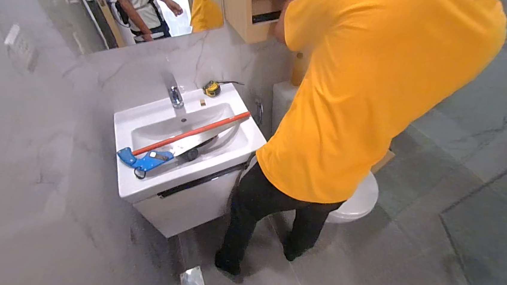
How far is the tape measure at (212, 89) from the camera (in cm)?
104.5
